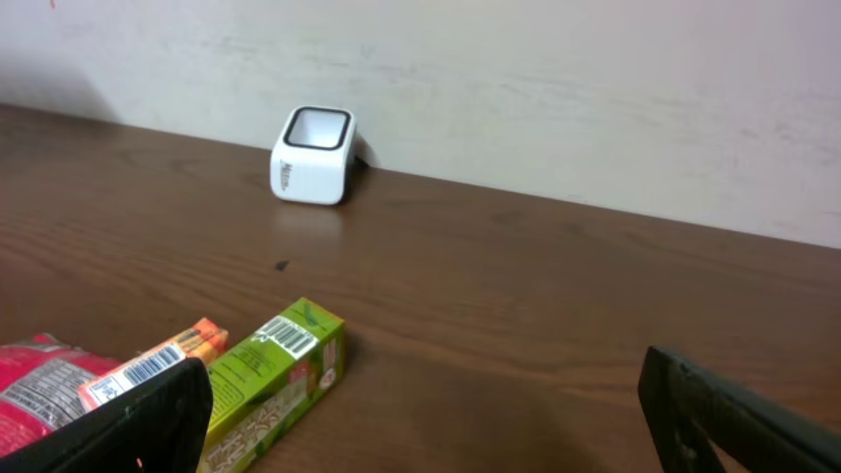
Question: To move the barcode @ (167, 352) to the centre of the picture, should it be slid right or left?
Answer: right

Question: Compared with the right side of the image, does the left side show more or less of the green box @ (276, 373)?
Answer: more

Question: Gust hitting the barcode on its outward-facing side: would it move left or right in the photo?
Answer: right

